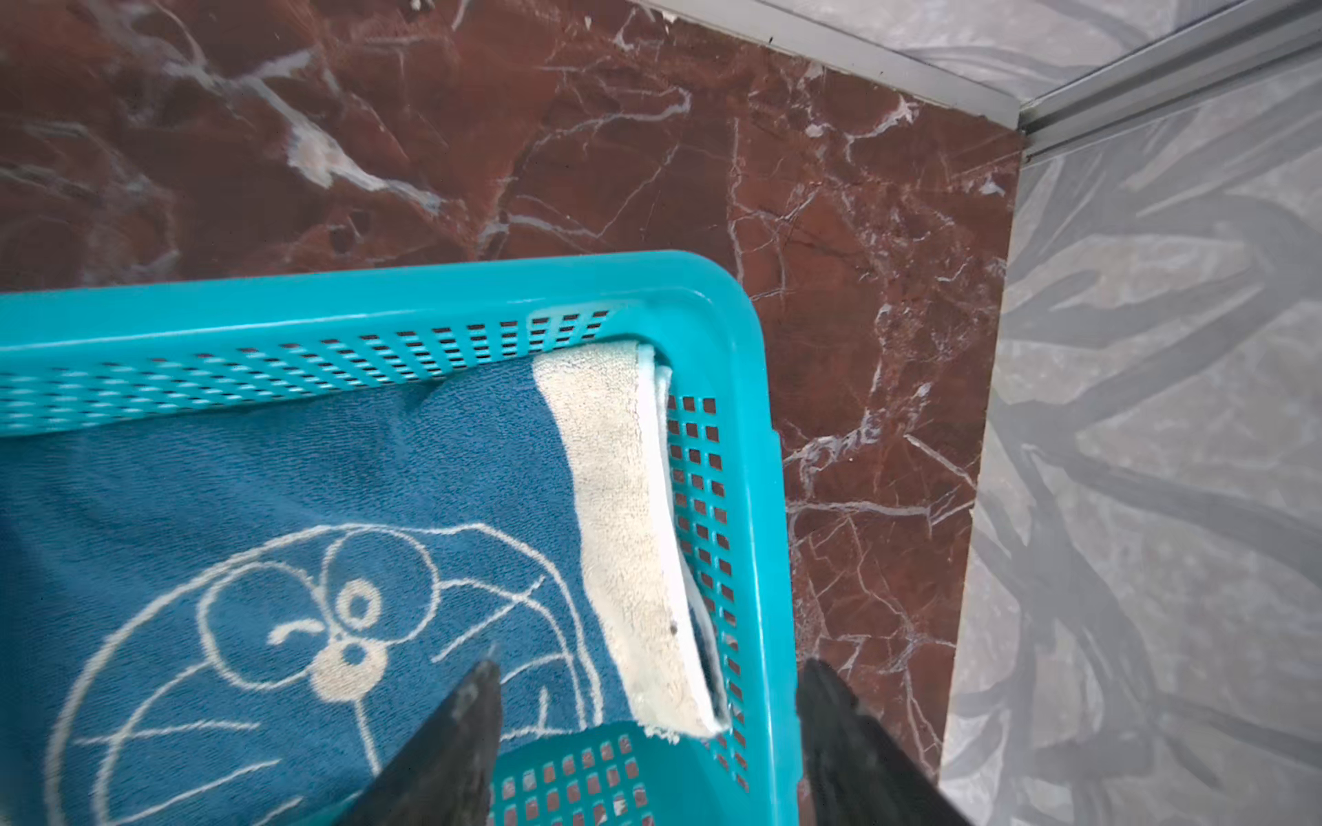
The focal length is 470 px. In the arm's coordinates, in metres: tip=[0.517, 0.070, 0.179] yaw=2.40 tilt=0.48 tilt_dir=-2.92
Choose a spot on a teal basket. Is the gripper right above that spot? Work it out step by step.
Teal basket: pixel (117, 354)
Spot straight below the gripper: (560, 509)
Offset right in the picture ≈ -0.114 m
Offset up in the picture ≈ 0.064 m
Picture right, in the arm's axes = (cos(yaw), sin(yaw)) = (cos(2.40), sin(2.40)) = (-0.737, 0.675)
Picture up, in the arm's axes = (-sin(yaw), cos(yaw)) = (-0.675, -0.737)
Move = offset right × picture right + offset up × picture up = -0.114 × (-0.737, 0.675) + 0.064 × (-0.675, -0.737) = (0.041, -0.124) m
Goal = tip + move = (0.517, 0.070) + (0.041, -0.124) = (0.558, -0.054) m
Distance to move = √(0.041² + (-0.124)²) = 0.131 m
Lined up (within 0.02 m)? 0.131 ≥ 0.02, so no
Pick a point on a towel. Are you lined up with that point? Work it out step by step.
Towel: pixel (268, 569)
Spot straight below the gripper: (560, 509)
Offset right in the picture ≈ -0.119 m
Offset up in the picture ≈ -0.015 m
Picture right, in the arm's axes = (cos(yaw), sin(yaw)) = (cos(2.40), sin(2.40)) = (-0.737, 0.675)
Picture up, in the arm's axes = (-sin(yaw), cos(yaw)) = (-0.675, -0.737)
Move = offset right × picture right + offset up × picture up = -0.119 × (-0.737, 0.675) + (-0.015) × (-0.675, -0.737) = (0.098, -0.069) m
Goal = tip + move = (0.517, 0.070) + (0.098, -0.069) = (0.615, 0.001) m
Distance to move = √(0.098² + (-0.069)²) = 0.120 m
Lined up (within 0.02 m)? 0.120 ≥ 0.02, so no
